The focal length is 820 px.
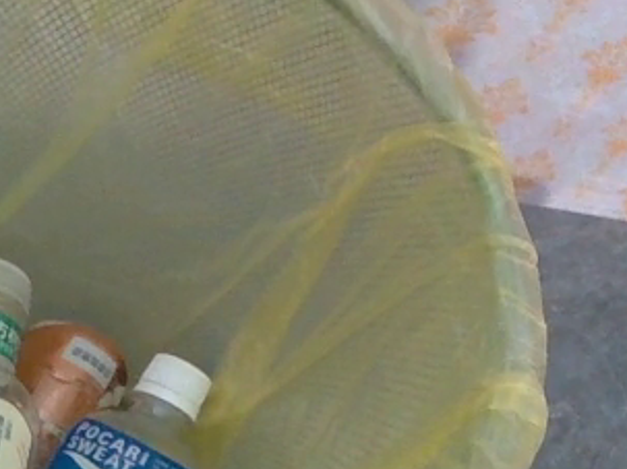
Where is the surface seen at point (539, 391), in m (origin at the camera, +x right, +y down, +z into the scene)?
(0.053, 0.037, 0.189)

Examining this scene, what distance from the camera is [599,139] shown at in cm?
70.1

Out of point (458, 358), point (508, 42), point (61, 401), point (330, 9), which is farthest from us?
point (508, 42)

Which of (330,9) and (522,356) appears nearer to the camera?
(522,356)

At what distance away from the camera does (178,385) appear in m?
0.365

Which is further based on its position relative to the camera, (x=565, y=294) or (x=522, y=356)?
(x=565, y=294)

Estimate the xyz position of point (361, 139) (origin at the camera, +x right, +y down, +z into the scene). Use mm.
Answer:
(16, -32, 274)

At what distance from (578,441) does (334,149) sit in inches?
15.27

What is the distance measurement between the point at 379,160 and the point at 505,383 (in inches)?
4.10

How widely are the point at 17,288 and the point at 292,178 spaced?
14.8cm

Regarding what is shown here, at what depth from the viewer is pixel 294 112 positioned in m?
0.295

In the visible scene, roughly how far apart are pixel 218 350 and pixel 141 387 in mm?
38

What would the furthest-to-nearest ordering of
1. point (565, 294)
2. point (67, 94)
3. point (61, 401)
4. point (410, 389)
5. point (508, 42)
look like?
1. point (565, 294)
2. point (508, 42)
3. point (61, 401)
4. point (67, 94)
5. point (410, 389)

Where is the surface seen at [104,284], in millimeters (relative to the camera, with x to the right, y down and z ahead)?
(-98, 23, 385)

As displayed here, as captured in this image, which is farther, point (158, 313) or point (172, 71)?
point (158, 313)

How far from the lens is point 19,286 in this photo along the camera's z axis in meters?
0.370

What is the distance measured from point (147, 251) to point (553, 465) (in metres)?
0.340

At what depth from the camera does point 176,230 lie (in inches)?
13.73

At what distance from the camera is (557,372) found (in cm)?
61.4

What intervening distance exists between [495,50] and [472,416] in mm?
470

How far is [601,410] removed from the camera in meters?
0.607

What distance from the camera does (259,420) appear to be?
0.335m

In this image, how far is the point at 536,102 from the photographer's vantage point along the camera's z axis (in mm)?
653
